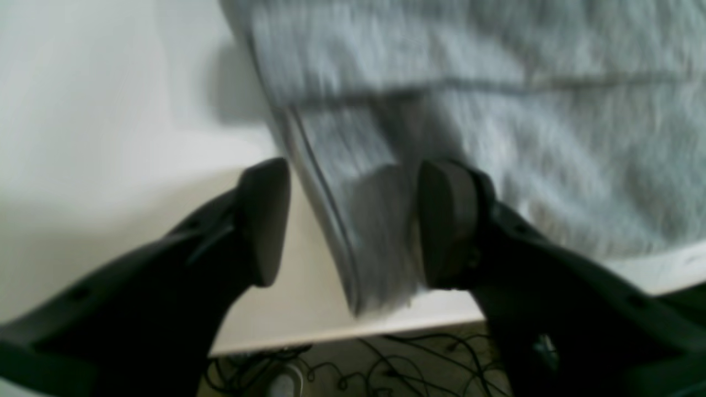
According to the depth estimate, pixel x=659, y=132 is 0.129 m from the camera.
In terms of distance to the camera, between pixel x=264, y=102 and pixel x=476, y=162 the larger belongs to pixel x=264, y=102.
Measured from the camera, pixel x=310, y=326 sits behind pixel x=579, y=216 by 0.029 m.
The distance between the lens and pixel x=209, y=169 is 0.145 m.
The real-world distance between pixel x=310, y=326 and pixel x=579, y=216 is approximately 0.124 m.
